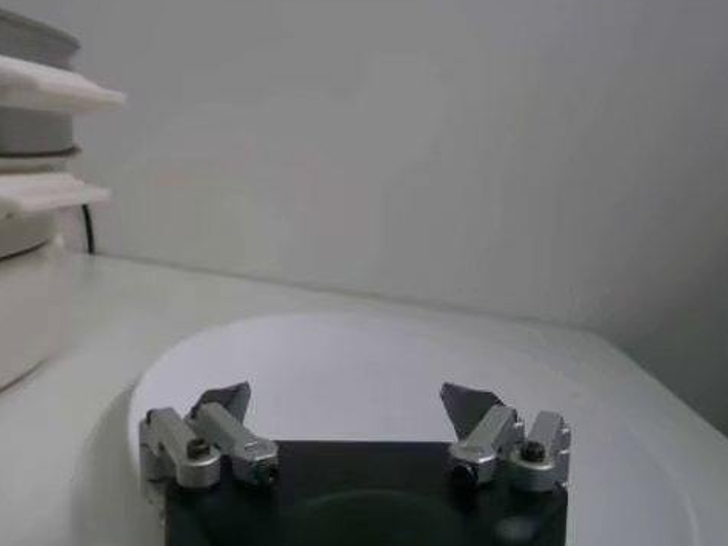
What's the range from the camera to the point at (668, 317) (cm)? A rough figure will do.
around 61 centimeters
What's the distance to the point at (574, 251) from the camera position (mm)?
around 590 millimeters
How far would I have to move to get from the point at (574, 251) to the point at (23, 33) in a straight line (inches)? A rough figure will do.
around 22 inches
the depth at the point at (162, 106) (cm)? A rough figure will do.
around 56 centimeters
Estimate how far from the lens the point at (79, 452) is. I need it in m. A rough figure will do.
around 0.26 meters
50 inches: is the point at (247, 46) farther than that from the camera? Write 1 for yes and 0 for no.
0
